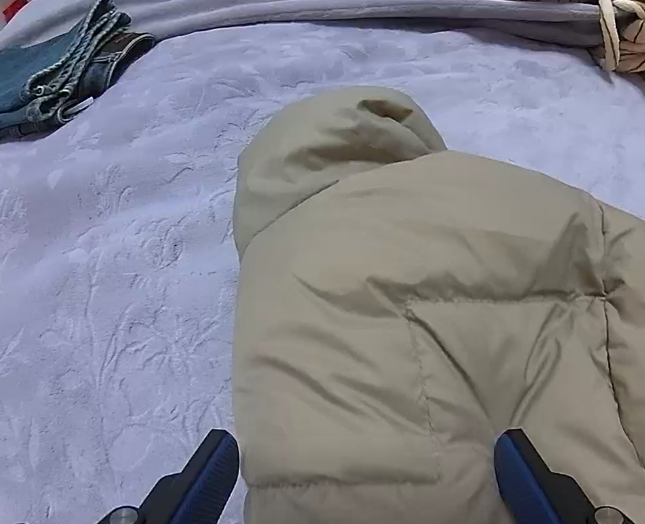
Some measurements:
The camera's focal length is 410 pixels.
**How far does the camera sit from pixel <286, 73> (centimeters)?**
Maybe 35.4 centimeters.

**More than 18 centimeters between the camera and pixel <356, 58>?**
Yes.

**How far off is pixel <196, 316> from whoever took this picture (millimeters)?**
220 millimeters from the camera.

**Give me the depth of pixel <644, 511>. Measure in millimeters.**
Roughly 72 millimeters.

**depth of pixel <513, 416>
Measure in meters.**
It's 0.094 meters away.

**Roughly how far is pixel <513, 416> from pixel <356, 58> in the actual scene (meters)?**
Somewhere around 0.369 meters.

